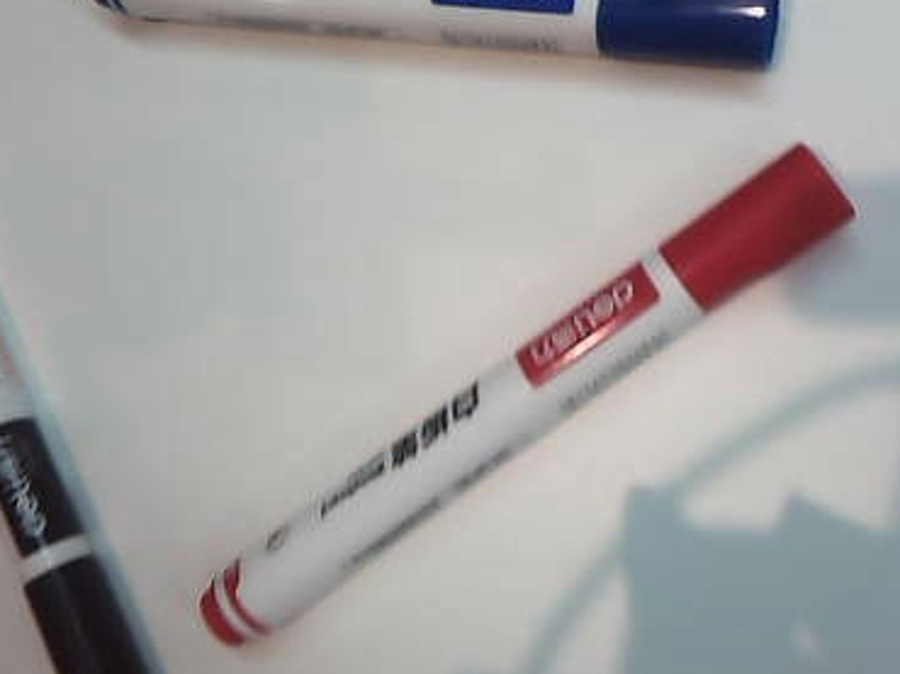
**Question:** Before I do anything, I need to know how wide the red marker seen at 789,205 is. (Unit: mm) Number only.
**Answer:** 15

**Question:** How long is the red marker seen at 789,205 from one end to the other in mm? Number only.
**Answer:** 143

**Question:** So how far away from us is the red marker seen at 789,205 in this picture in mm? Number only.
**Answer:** 188

